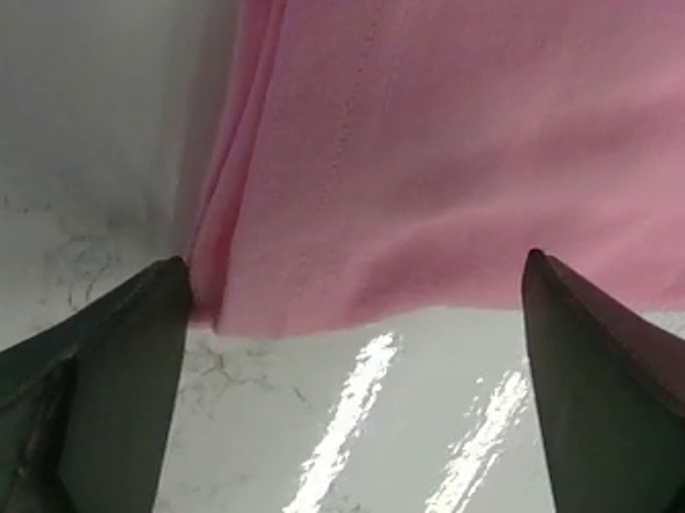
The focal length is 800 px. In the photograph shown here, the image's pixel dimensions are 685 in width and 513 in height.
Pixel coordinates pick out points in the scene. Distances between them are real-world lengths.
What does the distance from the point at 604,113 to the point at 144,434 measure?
102 millimetres

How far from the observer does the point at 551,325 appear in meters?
0.129

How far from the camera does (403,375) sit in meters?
0.199

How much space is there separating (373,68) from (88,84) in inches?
1.86

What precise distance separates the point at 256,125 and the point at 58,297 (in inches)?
2.10

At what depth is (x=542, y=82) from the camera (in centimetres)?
14.6

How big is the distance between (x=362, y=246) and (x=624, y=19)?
0.064 metres

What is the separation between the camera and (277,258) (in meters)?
0.147

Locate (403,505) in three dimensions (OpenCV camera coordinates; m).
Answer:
(0.017, 0.069, 0.231)

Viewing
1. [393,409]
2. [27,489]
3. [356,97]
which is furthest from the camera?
[393,409]

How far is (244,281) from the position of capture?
0.147 meters

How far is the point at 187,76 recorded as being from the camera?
0.444 feet

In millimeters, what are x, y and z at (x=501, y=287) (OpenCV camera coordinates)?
(35, 6, 178)

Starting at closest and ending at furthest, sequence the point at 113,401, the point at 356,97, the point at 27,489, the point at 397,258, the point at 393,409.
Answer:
the point at 27,489
the point at 113,401
the point at 356,97
the point at 397,258
the point at 393,409

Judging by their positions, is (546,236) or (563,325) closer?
(563,325)

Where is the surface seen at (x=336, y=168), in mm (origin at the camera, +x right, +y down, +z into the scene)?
(-1, -16, 140)

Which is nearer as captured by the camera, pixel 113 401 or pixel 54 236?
pixel 113 401

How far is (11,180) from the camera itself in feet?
0.448

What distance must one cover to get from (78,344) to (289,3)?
0.060 meters

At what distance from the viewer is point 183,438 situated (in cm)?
18.7

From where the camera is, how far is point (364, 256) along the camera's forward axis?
15.4cm

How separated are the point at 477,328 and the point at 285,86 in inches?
3.62

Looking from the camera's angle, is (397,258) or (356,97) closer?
(356,97)
